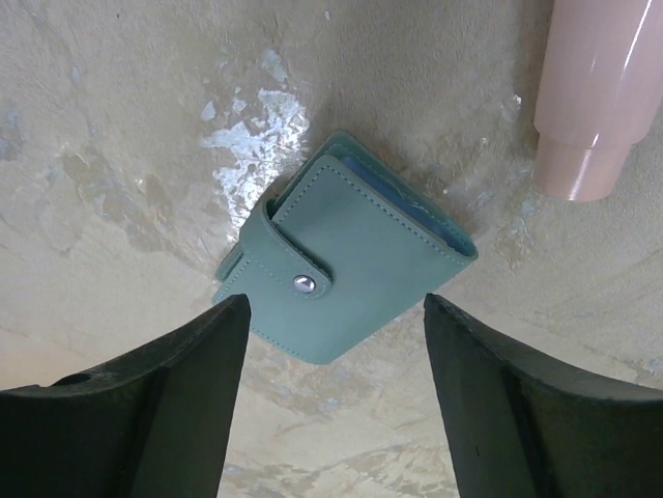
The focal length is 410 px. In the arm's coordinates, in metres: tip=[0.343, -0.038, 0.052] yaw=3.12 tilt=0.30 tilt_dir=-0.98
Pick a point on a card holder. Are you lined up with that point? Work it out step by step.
Card holder: at (347, 272)
Where the gripper would land: (346, 266)
Gap right in the picture ≈ 0.000 m
Gap up in the picture ≈ -0.003 m
Picture right, in the arm's axes = (cos(yaw), sin(yaw)) = (cos(3.12), sin(3.12)) = (-1.000, 0.022)
Picture up, in the arm's axes = (-sin(yaw), cos(yaw)) = (-0.022, -1.000)
Move = gap right × picture right + gap up × picture up = 0.000 × (-1.000, 0.022) + (-0.003) × (-0.022, -1.000) = (0.000, 0.003) m
New position = tip + move = (0.343, -0.038) + (0.000, 0.003) = (0.343, -0.035) m
Length of the move = √(0.000² + 0.003²) = 0.003 m
Lined up (within 0.02 m)? 0.003 < 0.02, so yes
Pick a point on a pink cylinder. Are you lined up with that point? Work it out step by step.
Pink cylinder: at (591, 93)
Where the gripper would land: (346, 266)
Gap right in the picture ≈ 0.066 m
Gap up in the picture ≈ 0.074 m
Picture right, in the arm's axes = (cos(yaw), sin(yaw)) = (cos(3.12), sin(3.12)) = (-1.000, 0.022)
Picture up, in the arm's axes = (-sin(yaw), cos(yaw)) = (-0.022, -1.000)
Move = gap right × picture right + gap up × picture up = 0.066 × (-1.000, 0.022) + 0.074 × (-0.022, -1.000) = (-0.068, -0.073) m
New position = tip + move = (0.343, -0.038) + (-0.068, -0.073) = (0.275, -0.111) m
Length of the move = √((-0.068)² + (-0.073)²) = 0.100 m
Lined up (within 0.02 m)? 0.100 ≥ 0.02, so no
